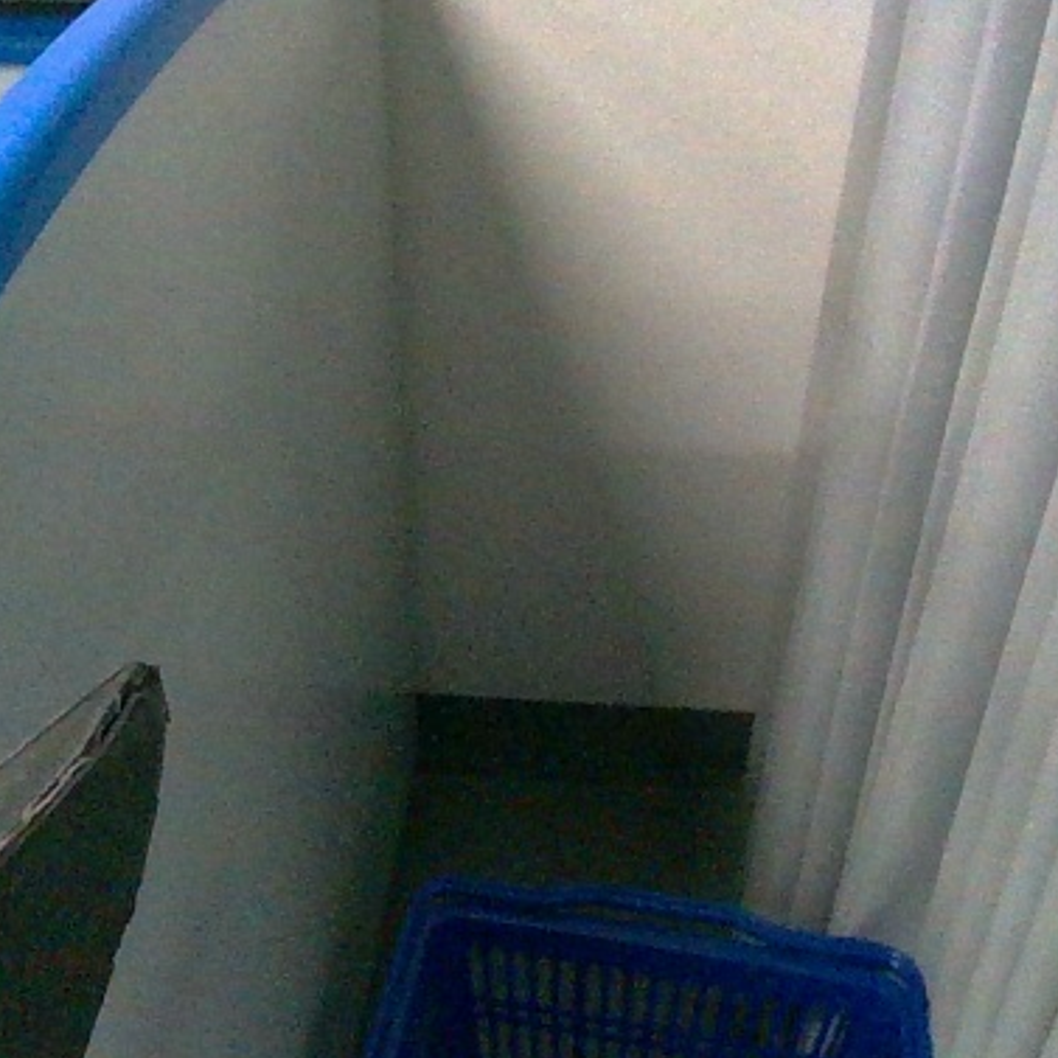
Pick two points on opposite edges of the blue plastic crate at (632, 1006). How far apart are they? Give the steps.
Physical size ~ 30.1 cm
Edges: (383, 997), (924, 997)
Apparent size = 924 - 383 = 541 px
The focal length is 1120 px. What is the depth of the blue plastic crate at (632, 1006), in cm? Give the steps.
Distance from the camera = focal length * physical size / apparent size = 1120 * 30.1 / 541 = 62.3 cm
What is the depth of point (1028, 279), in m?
0.47
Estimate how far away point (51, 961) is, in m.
0.08
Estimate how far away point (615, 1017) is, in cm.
69.9
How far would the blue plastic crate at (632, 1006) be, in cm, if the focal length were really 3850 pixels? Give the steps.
Distance from the camera = focal length * physical size / apparent size = 3850 * 30.1 / 541 = 214.2 cm
